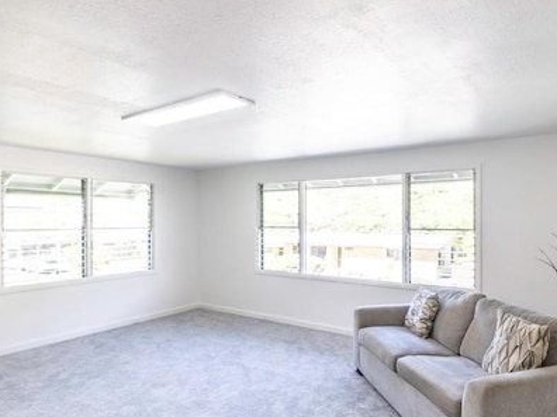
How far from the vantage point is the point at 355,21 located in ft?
5.56

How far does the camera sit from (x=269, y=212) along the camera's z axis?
6.34m

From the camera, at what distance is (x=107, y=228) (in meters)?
6.11

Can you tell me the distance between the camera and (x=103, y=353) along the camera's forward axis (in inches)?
194

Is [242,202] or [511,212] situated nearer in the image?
[511,212]

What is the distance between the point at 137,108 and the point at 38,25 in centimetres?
128

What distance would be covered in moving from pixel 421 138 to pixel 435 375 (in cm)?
253

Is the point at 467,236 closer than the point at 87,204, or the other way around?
the point at 467,236

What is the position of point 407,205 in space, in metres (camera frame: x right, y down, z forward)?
(1.64, -0.03, 4.85)

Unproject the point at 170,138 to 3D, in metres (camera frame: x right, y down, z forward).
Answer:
(-1.07, -0.72, 4.32)

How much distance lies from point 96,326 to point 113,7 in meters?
5.12

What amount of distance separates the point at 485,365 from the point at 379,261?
8.54 ft

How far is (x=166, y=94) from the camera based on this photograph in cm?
282

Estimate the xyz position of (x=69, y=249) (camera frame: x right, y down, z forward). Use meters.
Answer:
(-2.72, 0.55, 5.73)

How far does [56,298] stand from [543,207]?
5920mm

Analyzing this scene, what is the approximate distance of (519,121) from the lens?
3333 mm

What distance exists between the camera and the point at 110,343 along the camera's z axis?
529 cm

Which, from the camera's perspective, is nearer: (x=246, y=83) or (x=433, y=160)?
(x=246, y=83)

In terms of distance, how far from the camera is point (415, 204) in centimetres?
481

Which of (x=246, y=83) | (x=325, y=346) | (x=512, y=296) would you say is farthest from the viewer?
(x=325, y=346)

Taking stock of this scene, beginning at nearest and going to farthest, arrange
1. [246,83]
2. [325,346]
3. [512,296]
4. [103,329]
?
[246,83]
[512,296]
[325,346]
[103,329]

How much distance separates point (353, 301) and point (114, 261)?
3.53 metres

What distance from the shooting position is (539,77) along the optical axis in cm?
227
